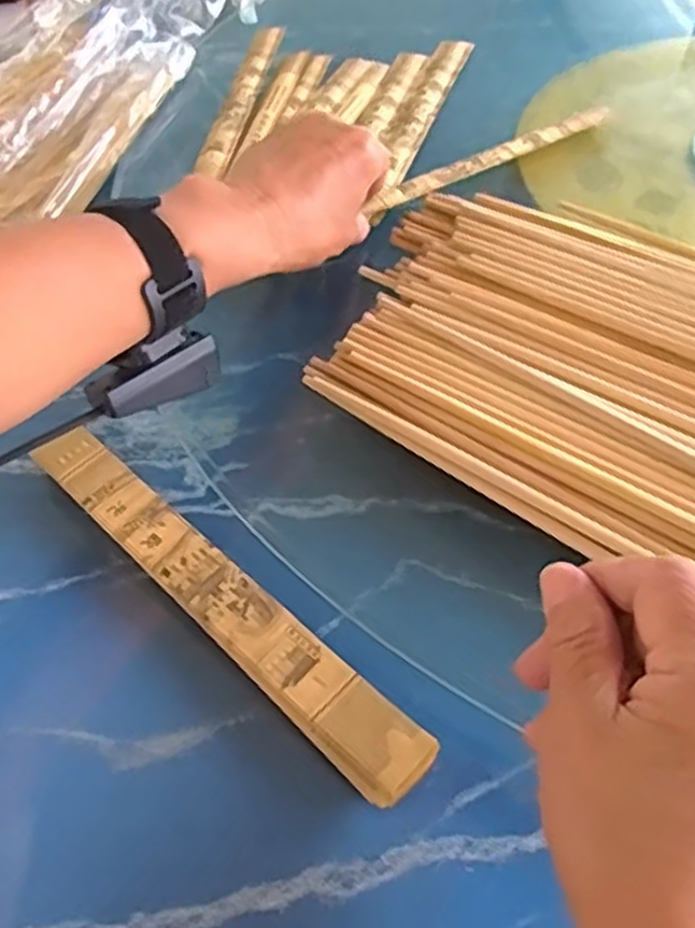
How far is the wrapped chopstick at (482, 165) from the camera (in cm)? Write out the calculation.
Endpoints: (364, 207), (608, 112)
Actual size ≈ 18.8 cm
Apparent size = √((608 - 364)² + (207 - 112)²) = 262 px
Focal length ≈ 810 px
Distance = focal length · actual size / apparent size = 810 · 18.8 / 262 = 58.1 cm
